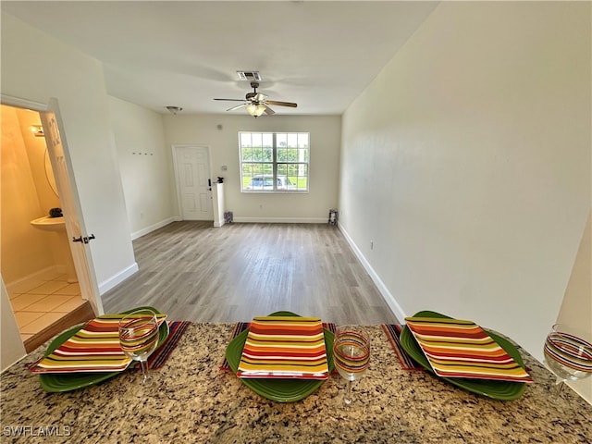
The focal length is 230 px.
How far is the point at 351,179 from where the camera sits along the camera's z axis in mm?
4488

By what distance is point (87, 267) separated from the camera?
1.97 m

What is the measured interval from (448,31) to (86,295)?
12.3 ft

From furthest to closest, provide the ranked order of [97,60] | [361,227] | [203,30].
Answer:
[361,227]
[97,60]
[203,30]

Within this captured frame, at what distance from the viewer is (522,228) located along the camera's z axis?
1.05 m

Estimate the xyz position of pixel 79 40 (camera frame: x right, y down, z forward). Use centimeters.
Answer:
(-204, -171, 218)

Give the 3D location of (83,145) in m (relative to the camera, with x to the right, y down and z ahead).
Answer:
(-2.27, -0.82, 2.48)

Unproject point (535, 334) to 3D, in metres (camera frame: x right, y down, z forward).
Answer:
(1.03, 0.48, 1.00)

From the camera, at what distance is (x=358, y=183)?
3.94 m

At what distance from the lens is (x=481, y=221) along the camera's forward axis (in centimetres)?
129

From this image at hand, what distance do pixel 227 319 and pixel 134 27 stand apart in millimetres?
2712

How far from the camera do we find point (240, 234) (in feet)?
16.8

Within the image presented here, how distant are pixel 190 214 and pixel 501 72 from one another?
6.35 meters

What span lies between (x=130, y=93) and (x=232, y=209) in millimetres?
3076

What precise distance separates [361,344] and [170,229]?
223 inches

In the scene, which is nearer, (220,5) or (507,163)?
(507,163)

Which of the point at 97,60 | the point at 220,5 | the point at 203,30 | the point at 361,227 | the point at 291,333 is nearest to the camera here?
the point at 291,333

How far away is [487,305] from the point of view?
1255mm

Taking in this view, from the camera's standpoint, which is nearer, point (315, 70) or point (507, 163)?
point (507, 163)

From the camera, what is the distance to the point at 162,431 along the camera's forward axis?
1.67 ft

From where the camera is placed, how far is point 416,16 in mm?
1756

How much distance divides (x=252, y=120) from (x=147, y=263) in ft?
12.7

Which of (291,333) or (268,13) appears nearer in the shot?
(291,333)
